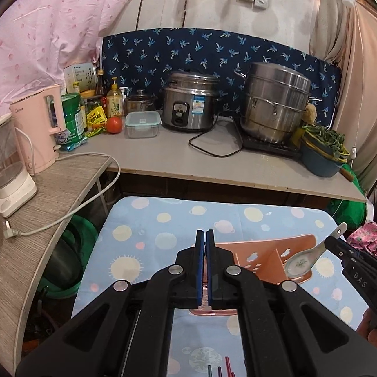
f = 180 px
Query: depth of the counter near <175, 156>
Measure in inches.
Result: Close to 23.2 inches.
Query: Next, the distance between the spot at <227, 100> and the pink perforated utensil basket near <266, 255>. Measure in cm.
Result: It's about 93.0 centimeters.
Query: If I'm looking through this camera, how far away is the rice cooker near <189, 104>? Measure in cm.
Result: 66.3 centimeters.
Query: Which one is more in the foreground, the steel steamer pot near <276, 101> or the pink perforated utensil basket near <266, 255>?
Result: That's the pink perforated utensil basket.
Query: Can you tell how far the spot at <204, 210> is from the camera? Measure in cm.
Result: Roughly 45.4 centimeters from the viewpoint.
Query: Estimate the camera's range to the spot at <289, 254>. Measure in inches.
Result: I'd estimate 9.5 inches.
